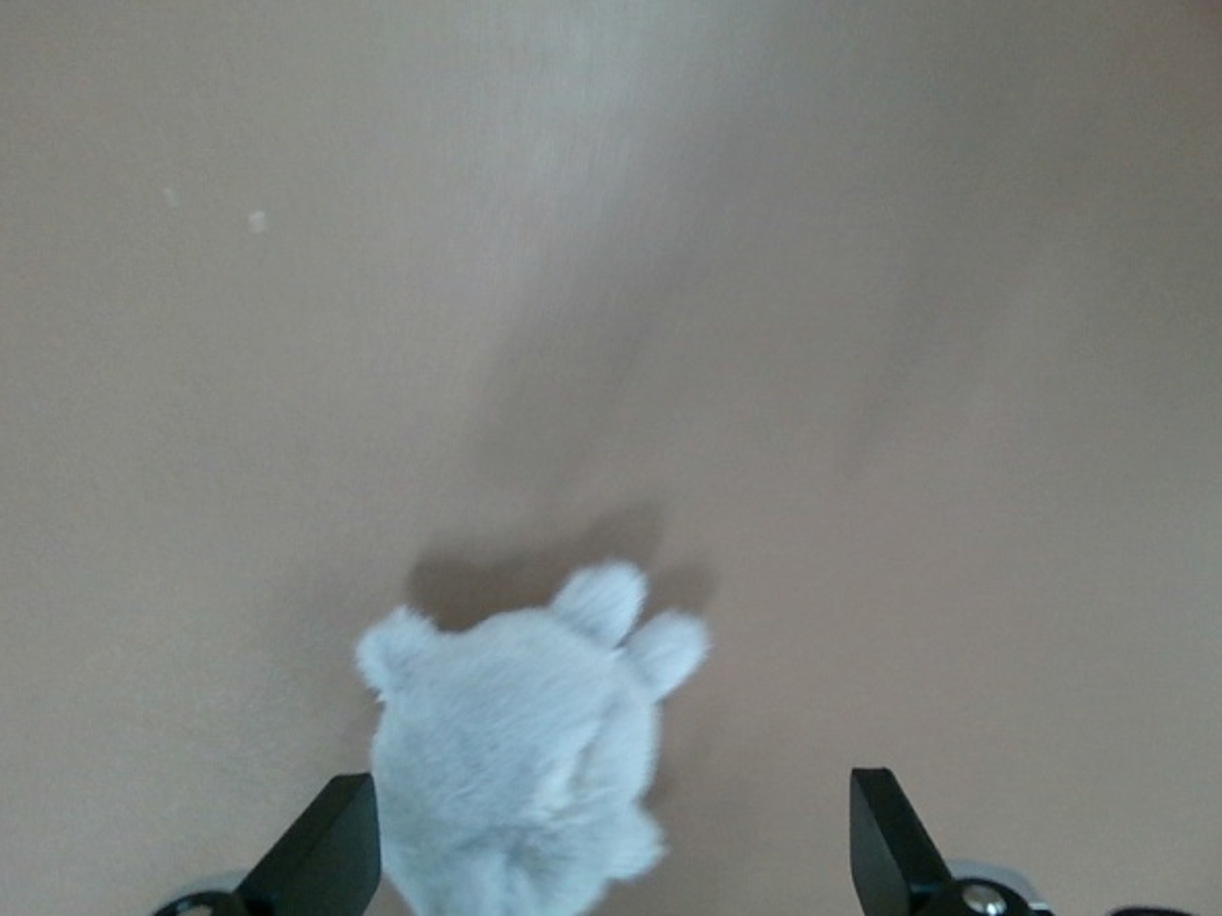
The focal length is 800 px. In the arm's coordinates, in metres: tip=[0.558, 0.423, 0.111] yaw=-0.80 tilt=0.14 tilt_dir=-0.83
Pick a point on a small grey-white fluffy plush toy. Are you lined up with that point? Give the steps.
Small grey-white fluffy plush toy: pixel (528, 768)
Spot straight below the gripper: (596, 688)
Error right in the image ≈ -0.019 m
Error up in the image ≈ -0.017 m
Image right, in the arm's axes = (cos(yaw), sin(yaw)) = (cos(-0.80), sin(-0.80)) = (0.697, -0.717)
Image up, in the arm's axes = (-sin(yaw), cos(yaw)) = (0.717, 0.697)
Move = error right × image right + error up × image up = -0.019 × (0.697, -0.717) + (-0.017) × (0.717, 0.697) = (-0.025, 0.002) m
Target = tip + move = (0.558, 0.423) + (-0.025, 0.002) = (0.533, 0.425) m
Distance to move = √((-0.025)² + 0.002²) = 0.025 m
Lined up (within 0.02 m)? 0.025 ≥ 0.02, so no
